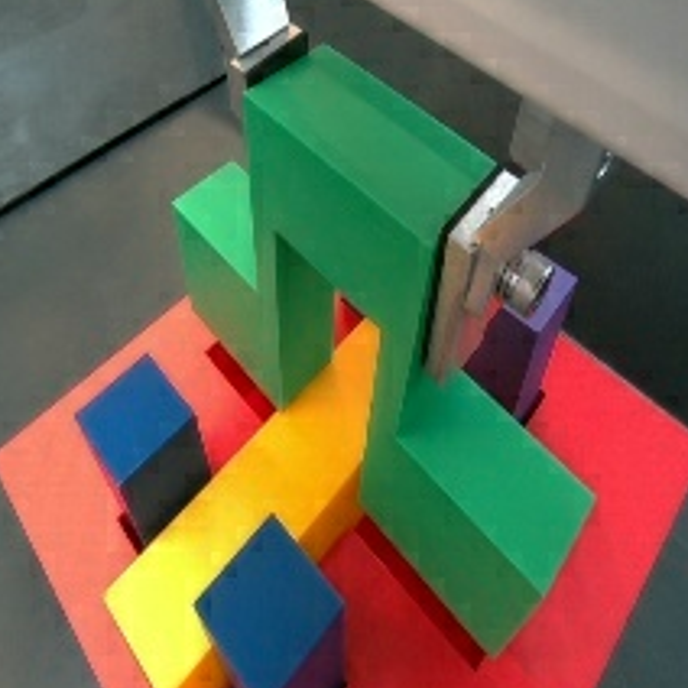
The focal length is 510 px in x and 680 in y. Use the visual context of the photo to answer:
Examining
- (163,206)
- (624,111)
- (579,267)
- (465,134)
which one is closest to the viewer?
(624,111)

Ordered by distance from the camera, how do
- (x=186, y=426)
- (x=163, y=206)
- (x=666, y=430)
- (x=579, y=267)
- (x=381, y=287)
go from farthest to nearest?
1. (x=163, y=206)
2. (x=579, y=267)
3. (x=666, y=430)
4. (x=186, y=426)
5. (x=381, y=287)

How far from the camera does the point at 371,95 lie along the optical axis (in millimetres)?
135

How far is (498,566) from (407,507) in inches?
1.31

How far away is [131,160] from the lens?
0.434 metres

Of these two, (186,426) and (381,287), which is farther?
(186,426)

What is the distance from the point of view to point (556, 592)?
193 millimetres

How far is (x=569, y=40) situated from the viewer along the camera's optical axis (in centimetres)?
6.7

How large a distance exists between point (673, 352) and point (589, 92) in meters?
0.268

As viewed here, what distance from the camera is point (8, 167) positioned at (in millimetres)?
398

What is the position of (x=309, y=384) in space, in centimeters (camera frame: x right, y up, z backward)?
(-1.4, -1.3, -21.0)

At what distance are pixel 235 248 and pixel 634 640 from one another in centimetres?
22.5

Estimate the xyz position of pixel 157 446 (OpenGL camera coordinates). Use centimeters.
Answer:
(-6.1, -2.5, -16.3)

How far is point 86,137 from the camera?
0.429 meters

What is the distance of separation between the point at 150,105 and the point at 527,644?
440mm

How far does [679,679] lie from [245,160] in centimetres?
38.8

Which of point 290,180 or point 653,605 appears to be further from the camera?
point 653,605

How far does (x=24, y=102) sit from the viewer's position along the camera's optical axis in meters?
0.408

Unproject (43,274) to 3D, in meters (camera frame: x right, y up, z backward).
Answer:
(-0.220, 0.038, -0.364)

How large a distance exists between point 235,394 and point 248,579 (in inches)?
4.32

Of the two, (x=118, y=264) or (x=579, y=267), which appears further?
(x=118, y=264)

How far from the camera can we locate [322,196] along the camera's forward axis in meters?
0.128

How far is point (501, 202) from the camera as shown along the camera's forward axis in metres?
0.110
